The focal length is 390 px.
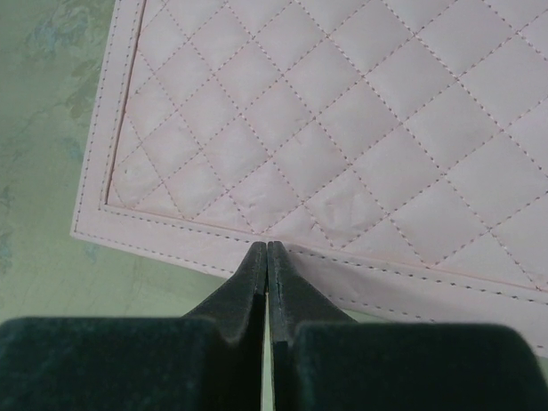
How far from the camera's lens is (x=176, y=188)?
6.73 inches

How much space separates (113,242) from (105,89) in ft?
0.249

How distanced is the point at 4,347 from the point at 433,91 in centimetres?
14.1

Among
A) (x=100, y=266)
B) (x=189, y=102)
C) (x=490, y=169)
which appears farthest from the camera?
(x=100, y=266)

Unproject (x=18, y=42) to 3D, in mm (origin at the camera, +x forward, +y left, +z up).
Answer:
(371, 248, 159)

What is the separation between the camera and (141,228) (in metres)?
0.175

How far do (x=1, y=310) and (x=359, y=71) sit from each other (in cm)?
38.3

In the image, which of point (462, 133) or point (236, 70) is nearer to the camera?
point (462, 133)

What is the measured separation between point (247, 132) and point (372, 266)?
73 millimetres

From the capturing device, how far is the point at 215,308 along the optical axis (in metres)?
0.083

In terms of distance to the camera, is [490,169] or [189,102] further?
[189,102]

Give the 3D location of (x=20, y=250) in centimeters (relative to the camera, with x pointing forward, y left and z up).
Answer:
(35.0, 23.3, -4.1)

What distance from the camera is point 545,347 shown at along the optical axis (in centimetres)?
11.9

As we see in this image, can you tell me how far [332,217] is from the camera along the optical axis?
14.7 centimetres

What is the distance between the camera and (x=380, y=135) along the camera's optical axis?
142mm

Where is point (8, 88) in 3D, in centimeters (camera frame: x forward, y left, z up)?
(37.2, 25.8, 11.4)

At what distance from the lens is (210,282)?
28.1 cm

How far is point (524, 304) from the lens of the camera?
122mm

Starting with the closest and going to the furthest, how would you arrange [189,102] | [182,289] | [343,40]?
[343,40] < [189,102] < [182,289]

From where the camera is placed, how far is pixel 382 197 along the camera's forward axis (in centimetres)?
14.0

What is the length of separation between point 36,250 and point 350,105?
1.060 feet

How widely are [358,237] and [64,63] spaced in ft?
1.092

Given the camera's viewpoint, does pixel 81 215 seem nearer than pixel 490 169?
No
